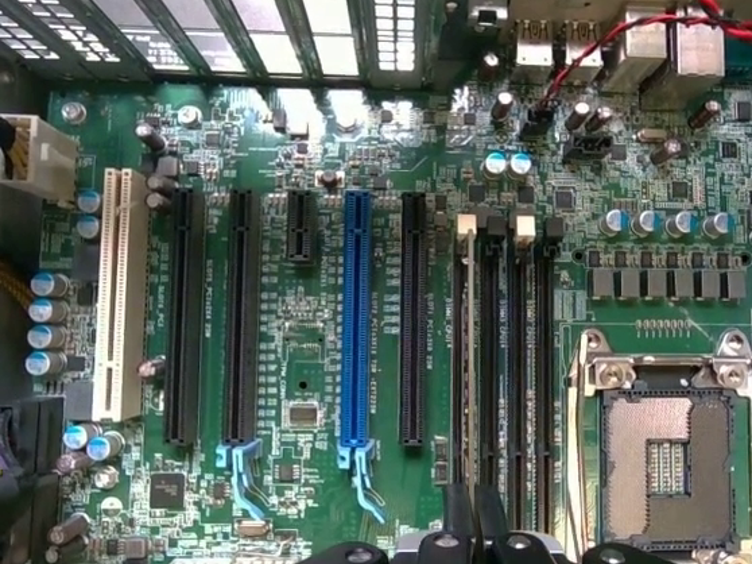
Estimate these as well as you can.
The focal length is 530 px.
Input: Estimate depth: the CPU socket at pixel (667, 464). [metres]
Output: About 0.198 m from the camera.
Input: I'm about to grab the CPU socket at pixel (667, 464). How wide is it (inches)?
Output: Maybe 2.0 in.
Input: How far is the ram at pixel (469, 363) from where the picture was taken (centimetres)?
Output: Looks like 19.4 cm.
